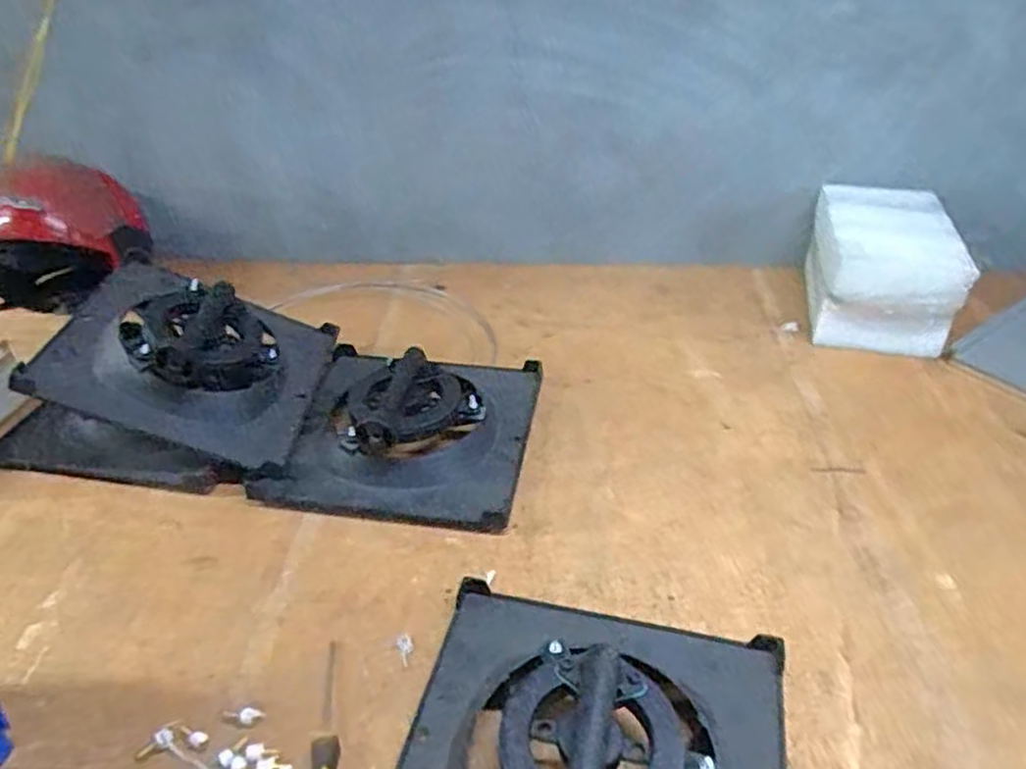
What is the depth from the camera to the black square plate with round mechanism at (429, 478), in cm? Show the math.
Opposite edges: (244, 482), (511, 512)
Real size across the line of sight ≈ 33.9 cm
Size in pixels = sqrt((511 - 244)^2 + (512 - 482)^2) = 269 px
Focal length ≈ 730 px
Distance = focal length * real size / size in pixels = 730 * 33.9 / 269 = 92.0 cm
